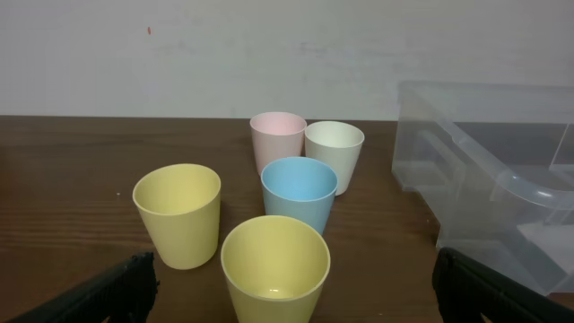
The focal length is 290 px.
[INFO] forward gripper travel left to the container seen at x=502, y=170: 5.0 inches
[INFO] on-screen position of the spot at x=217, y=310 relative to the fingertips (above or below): below
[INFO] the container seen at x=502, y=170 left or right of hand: right
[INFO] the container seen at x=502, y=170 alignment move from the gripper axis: right: 6.5 inches, down: 1.2 inches
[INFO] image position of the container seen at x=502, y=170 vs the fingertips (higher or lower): higher
